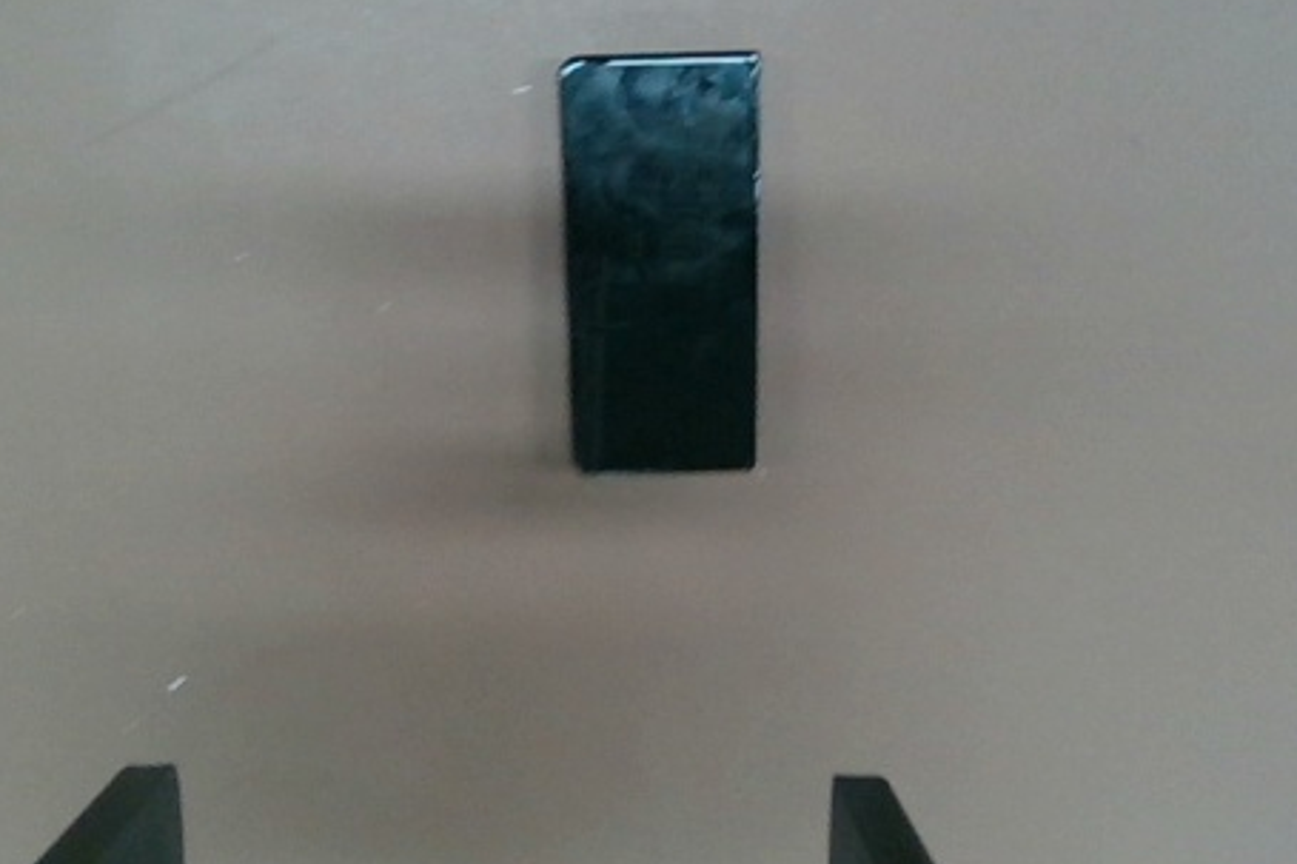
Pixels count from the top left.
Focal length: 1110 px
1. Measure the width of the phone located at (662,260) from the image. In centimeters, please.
approx. 7 cm
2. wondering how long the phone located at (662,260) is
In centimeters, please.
approx. 15 cm
